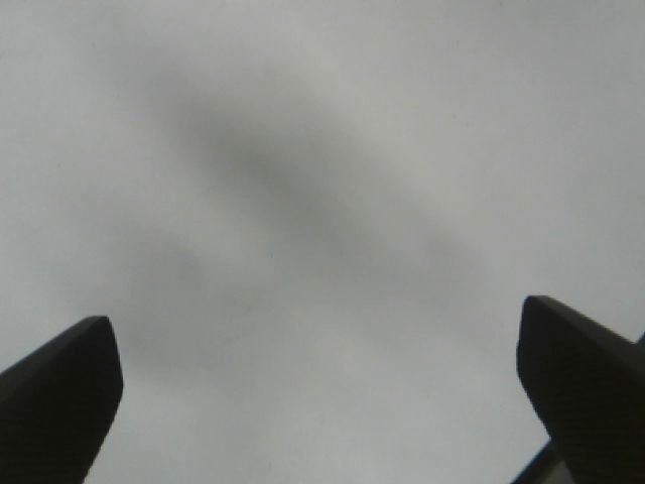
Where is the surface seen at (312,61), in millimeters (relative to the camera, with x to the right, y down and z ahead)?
(-4, -72, 227)

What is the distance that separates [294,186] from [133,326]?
0.291 feet

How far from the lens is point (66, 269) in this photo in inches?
8.00

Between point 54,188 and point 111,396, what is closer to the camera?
point 111,396

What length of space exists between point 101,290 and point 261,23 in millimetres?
135

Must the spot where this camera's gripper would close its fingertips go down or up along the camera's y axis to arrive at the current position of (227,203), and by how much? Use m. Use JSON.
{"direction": "up", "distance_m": 0.039}

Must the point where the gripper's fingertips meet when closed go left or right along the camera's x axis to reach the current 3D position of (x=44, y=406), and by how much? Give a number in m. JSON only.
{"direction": "left", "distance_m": 0.050}

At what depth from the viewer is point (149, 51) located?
217mm

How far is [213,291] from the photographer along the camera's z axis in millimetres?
210

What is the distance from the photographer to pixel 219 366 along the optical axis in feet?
0.682

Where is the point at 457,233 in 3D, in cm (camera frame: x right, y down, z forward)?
(6.2, 0.6, 22.8)

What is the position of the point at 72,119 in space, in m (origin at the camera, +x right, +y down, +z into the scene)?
(-0.104, -0.042, 0.209)

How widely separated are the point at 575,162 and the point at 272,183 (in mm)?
145

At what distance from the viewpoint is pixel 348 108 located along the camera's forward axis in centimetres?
22.7

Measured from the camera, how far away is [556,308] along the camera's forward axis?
110mm

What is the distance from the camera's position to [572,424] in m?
0.101

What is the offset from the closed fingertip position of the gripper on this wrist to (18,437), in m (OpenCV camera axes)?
(-0.050, 0.004, -0.037)

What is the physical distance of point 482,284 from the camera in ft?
0.746

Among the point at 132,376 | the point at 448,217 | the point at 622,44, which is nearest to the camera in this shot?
the point at 132,376

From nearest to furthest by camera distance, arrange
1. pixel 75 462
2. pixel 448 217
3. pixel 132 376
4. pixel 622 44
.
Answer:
1. pixel 75 462
2. pixel 132 376
3. pixel 448 217
4. pixel 622 44

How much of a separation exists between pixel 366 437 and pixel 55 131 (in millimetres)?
183

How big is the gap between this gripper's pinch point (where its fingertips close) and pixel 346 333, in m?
0.097

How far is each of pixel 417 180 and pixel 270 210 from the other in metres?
0.069

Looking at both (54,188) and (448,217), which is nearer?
(54,188)

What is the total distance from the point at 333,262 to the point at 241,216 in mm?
45

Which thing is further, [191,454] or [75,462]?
[191,454]

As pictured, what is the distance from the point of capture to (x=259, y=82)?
222 millimetres
